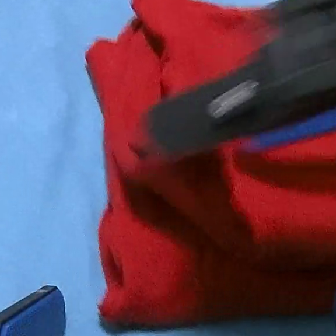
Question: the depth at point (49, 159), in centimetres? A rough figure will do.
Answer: 21

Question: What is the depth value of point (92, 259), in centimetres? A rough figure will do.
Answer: 17

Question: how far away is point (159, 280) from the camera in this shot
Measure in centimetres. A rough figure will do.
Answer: 15

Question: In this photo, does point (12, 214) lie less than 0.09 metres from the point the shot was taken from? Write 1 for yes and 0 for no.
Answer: 0

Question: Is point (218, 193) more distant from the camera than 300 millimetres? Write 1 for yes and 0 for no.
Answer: 0

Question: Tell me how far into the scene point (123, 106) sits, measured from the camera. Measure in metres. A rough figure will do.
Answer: 0.22

